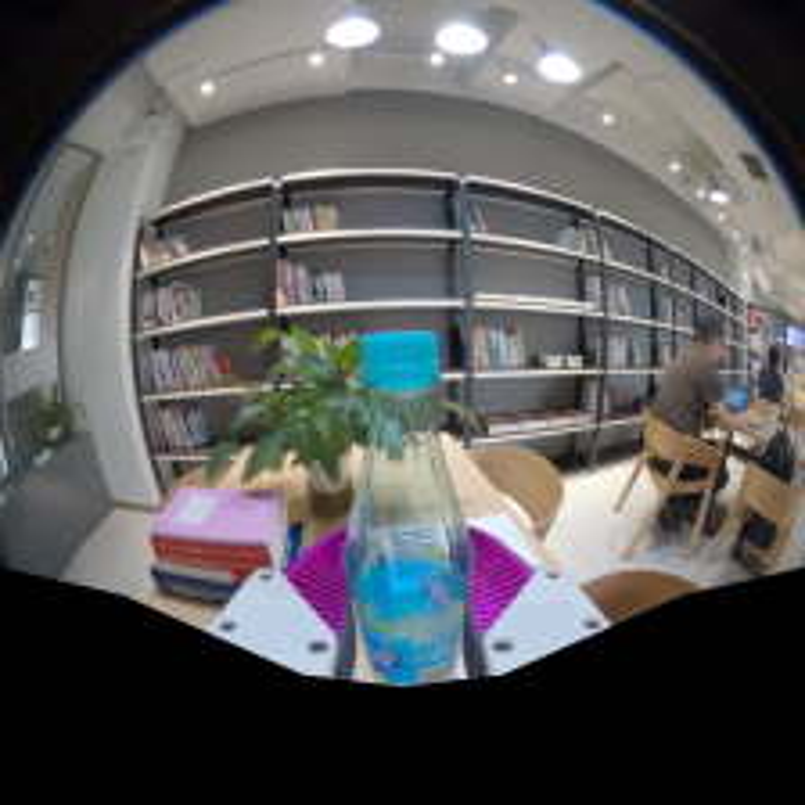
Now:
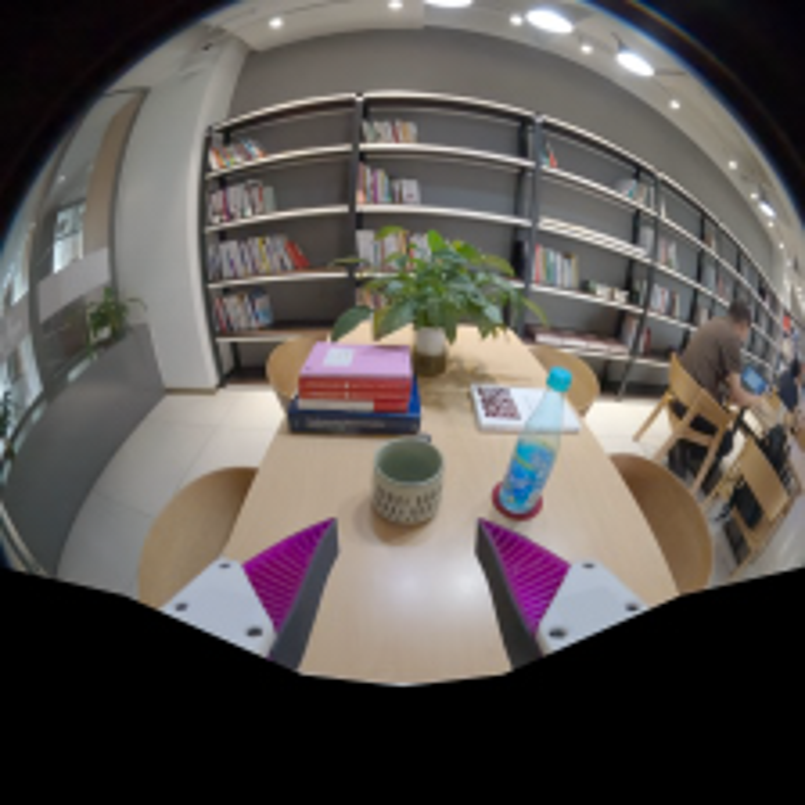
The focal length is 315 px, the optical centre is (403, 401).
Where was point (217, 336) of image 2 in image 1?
[155, 452]
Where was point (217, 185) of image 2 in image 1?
[149, 285]
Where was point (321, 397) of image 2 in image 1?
[176, 561]
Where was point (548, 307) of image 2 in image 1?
[497, 393]
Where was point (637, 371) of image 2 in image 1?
[606, 436]
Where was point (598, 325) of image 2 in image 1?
[555, 399]
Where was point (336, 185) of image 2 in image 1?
[259, 284]
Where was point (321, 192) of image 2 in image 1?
[246, 295]
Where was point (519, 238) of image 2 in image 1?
[455, 323]
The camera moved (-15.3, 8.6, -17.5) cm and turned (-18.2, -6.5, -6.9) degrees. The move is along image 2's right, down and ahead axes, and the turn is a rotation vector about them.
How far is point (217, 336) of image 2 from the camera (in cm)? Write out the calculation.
Same point in image 1: (155, 452)
Lens distortion: too large to triangulate
Depth by eye ≈ 199.0 cm
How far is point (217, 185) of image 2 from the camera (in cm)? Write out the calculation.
Same point in image 1: (149, 285)
Lens distortion: too large to triangulate
Depth by eye ≈ 153.4 cm
